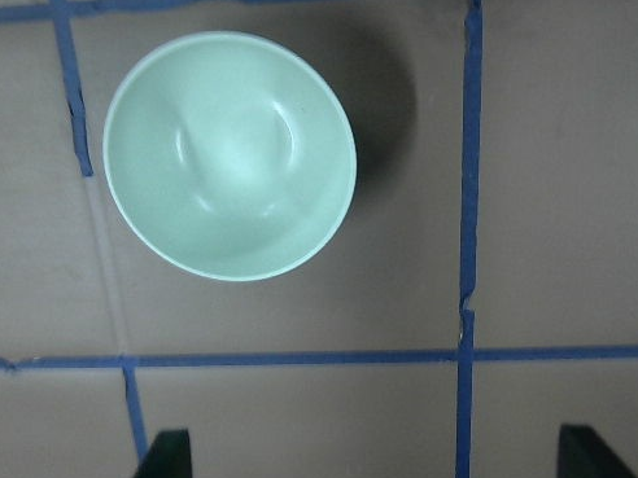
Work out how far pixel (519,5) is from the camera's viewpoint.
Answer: 32.6 cm.
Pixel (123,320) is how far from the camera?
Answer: 42.3 cm.
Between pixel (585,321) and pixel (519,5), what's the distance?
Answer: 20.6 cm.
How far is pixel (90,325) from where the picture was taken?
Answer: 42.6 cm.
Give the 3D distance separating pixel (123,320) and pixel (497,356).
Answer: 25.9 cm.
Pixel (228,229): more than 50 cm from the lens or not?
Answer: No.
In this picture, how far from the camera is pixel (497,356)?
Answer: 40.8 cm.
